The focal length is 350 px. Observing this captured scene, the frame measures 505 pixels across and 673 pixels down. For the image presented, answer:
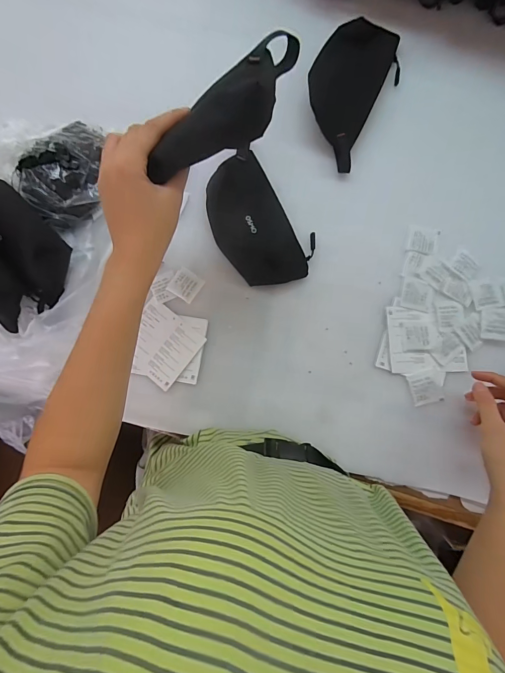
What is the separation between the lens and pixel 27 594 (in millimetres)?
191

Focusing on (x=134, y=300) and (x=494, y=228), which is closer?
(x=134, y=300)

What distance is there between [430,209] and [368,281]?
13.6cm

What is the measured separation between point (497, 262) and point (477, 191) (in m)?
0.105

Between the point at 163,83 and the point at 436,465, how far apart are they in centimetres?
72.7

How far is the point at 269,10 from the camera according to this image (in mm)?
549

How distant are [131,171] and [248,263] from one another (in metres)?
0.219

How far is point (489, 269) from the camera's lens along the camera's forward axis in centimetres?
47.4

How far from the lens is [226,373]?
474 millimetres

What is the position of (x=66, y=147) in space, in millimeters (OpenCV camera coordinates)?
(-243, -246, 456)

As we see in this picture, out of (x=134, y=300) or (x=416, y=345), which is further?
(x=416, y=345)

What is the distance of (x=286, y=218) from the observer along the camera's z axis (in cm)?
47.6

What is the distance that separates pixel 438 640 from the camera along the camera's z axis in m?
0.196

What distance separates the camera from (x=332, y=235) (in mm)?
488

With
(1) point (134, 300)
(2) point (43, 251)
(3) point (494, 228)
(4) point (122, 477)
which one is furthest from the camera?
(4) point (122, 477)

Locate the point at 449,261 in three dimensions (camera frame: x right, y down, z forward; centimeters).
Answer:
(26.7, -10.2, 47.5)

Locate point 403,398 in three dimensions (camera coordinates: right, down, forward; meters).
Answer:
(0.199, 0.082, 0.460)

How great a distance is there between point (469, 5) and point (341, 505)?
0.719 m

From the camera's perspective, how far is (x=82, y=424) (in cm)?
32.2

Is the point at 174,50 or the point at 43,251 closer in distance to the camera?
the point at 43,251

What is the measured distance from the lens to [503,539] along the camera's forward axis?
34.9 cm

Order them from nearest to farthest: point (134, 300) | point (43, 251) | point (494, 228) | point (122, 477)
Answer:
1. point (134, 300)
2. point (43, 251)
3. point (494, 228)
4. point (122, 477)

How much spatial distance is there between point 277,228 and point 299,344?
161 millimetres
